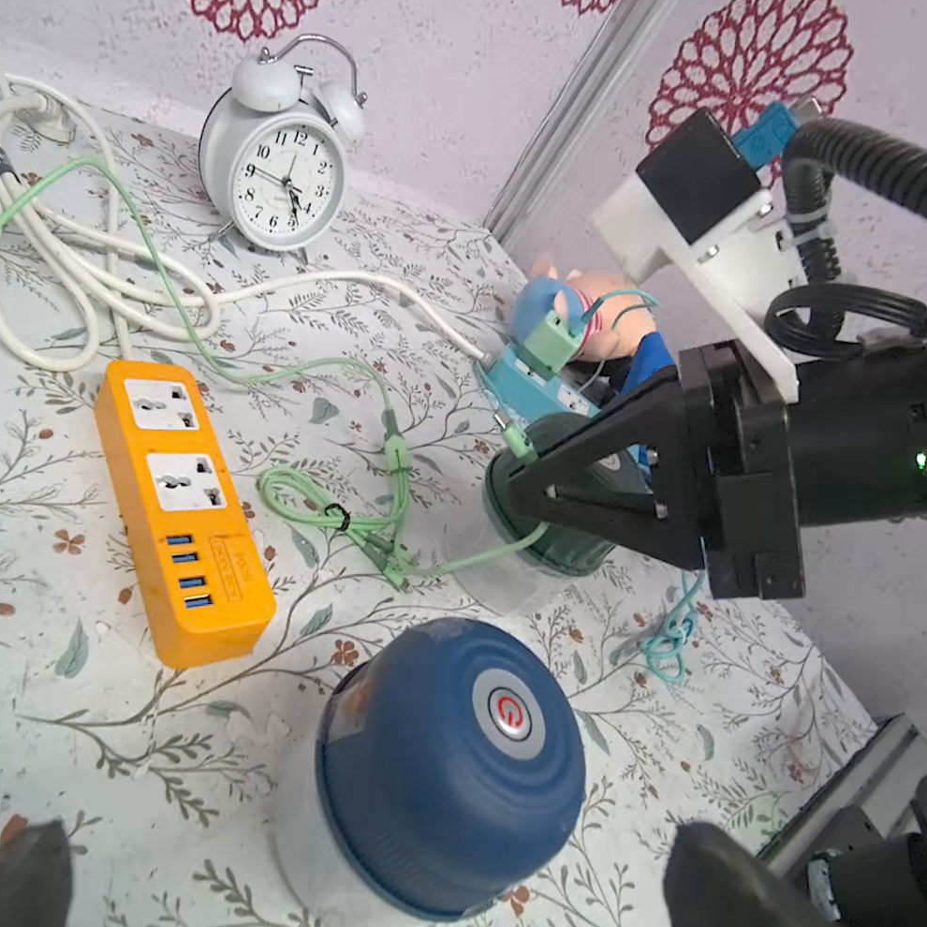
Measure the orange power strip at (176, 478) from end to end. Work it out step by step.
Physical size: about 15.5 cm
Edges: (145, 362), (224, 658)
Size in the image = sqrt((224 - 145)^2 + (658 - 362)^2) = 306 px
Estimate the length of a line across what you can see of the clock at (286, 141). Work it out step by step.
Physical size: about 10.6 cm
Edges: (206, 120), (346, 157)
Size in the image = sqrt((346 - 206)^2 + (157 - 120)^2) = 145 px
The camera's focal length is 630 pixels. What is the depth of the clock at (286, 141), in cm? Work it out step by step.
Depth = focal length * physical size / size in the image = 630 * 10.6 / 145 = 46.1 cm
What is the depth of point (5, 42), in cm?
52.3
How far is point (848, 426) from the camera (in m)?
0.206
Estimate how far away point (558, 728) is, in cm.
21.5
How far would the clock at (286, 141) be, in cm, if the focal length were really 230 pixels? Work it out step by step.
Depth = focal length * physical size / size in the image = 230 * 10.6 / 145 = 16.8 cm
